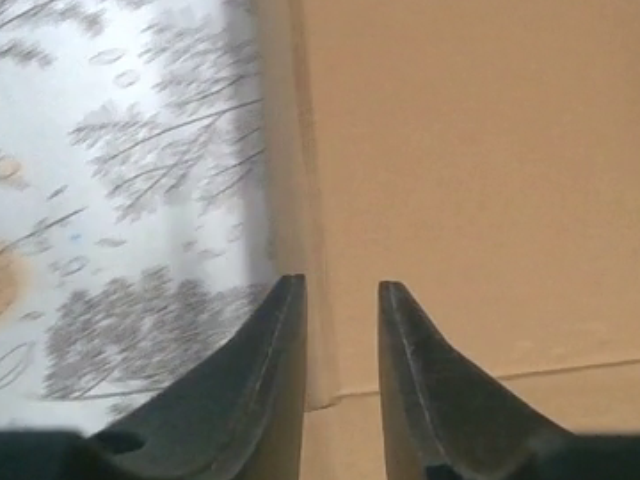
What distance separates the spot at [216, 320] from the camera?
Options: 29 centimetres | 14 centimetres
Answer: 29 centimetres
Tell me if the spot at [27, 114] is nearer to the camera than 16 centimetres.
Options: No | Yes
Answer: No
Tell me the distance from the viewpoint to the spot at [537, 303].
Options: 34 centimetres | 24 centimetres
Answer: 24 centimetres
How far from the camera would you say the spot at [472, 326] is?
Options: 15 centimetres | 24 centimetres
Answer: 24 centimetres
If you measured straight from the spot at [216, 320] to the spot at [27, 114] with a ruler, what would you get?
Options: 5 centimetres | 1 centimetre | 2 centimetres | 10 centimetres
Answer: 10 centimetres
